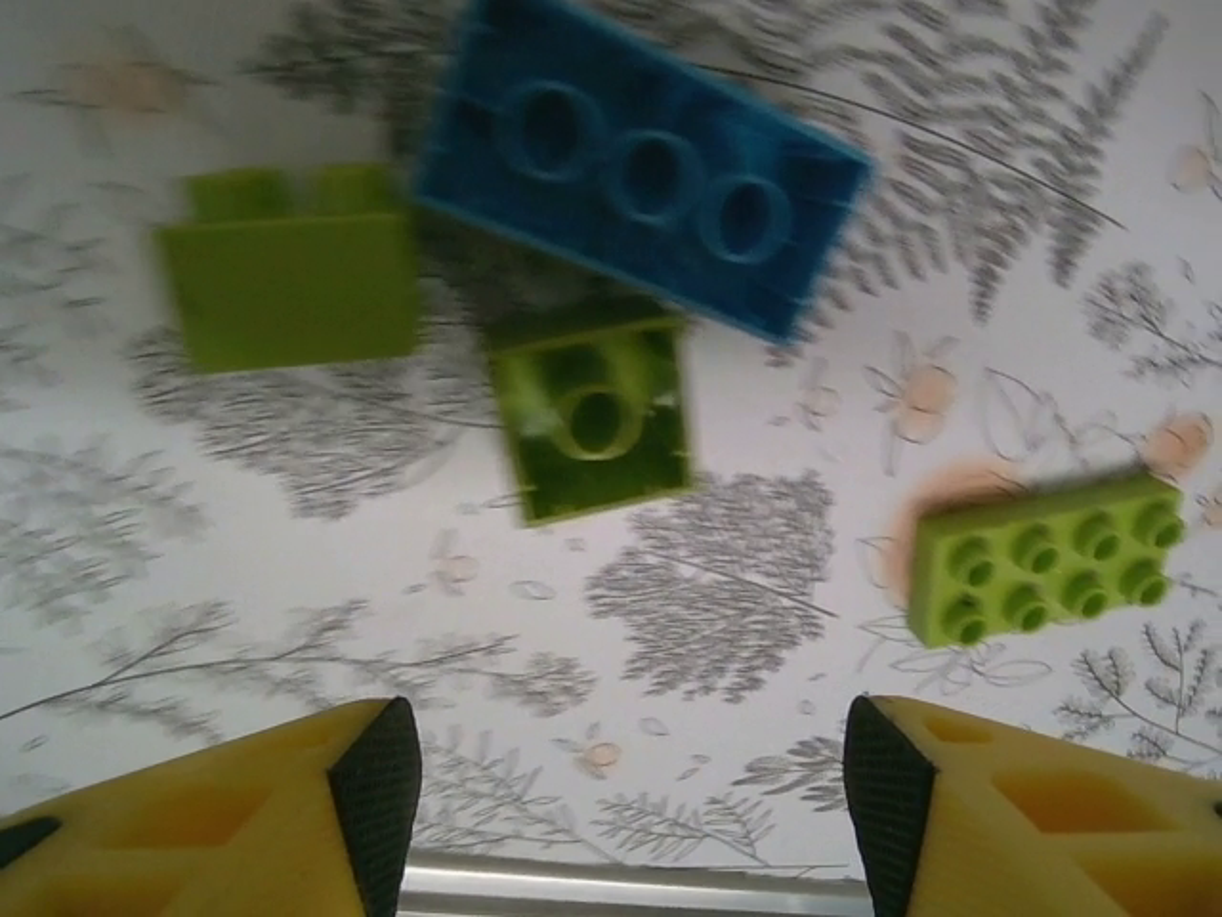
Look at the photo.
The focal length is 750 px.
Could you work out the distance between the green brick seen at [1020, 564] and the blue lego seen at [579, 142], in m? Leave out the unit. 0.134
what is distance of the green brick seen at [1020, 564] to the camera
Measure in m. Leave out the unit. 0.167
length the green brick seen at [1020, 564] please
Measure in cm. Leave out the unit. 6.6
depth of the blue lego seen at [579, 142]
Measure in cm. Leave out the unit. 10.7
